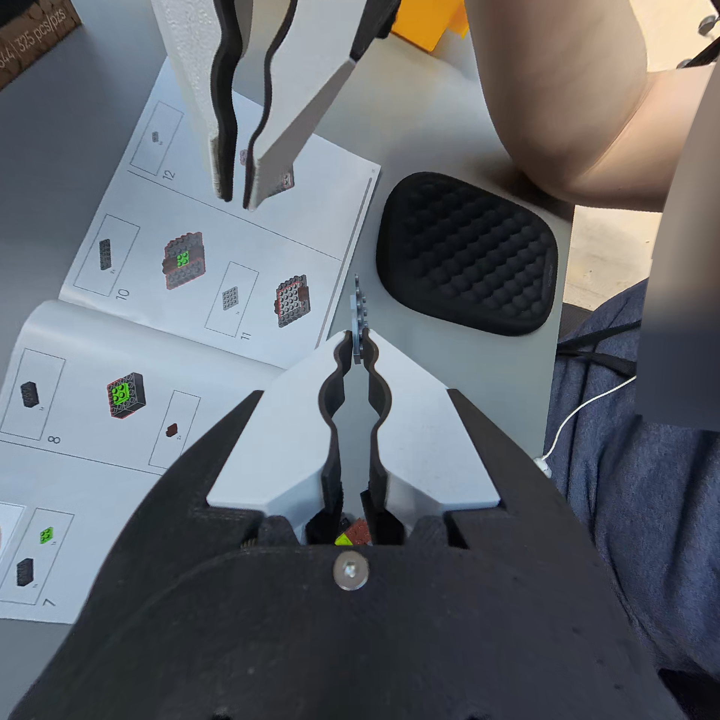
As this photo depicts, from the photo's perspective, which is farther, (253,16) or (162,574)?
(253,16)

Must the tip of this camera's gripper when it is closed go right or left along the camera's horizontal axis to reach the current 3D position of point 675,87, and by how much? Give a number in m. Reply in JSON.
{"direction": "right", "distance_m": 0.239}

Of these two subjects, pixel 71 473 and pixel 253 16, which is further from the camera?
pixel 253 16

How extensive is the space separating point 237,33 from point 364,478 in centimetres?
25.7

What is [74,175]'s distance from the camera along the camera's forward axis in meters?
0.205

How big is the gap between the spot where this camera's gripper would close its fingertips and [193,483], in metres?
0.101

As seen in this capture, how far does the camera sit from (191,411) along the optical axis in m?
0.208

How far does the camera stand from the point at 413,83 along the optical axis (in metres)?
0.285

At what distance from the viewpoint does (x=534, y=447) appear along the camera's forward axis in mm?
299

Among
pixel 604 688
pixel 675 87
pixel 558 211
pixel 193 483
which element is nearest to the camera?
pixel 604 688

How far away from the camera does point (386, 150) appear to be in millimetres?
273

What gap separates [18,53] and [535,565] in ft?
1.201

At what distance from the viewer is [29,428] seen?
0.187 m

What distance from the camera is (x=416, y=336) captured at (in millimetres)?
270

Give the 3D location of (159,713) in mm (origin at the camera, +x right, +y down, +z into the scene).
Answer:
(-25, 44, 37)

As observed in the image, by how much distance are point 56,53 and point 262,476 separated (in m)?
0.329

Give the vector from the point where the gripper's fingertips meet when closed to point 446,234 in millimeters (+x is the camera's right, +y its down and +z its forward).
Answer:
(76, -95, 111)

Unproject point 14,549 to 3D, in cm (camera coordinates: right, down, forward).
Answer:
(-21.0, 11.5, 18.4)

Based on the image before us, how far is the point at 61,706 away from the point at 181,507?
1.11 inches

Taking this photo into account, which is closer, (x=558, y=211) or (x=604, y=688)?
(x=604, y=688)

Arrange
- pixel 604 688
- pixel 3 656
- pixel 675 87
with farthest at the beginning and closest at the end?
1. pixel 675 87
2. pixel 3 656
3. pixel 604 688

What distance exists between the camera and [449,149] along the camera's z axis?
0.959ft

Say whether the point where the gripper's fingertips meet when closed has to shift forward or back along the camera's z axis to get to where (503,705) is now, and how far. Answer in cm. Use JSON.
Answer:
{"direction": "back", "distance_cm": 11.5}

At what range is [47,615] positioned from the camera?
0.187 meters

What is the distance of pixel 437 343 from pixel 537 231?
15.0 cm

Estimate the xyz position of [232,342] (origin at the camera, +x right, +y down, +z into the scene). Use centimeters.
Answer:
(-9.5, -1.3, 22.5)

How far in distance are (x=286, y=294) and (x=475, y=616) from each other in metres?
0.227
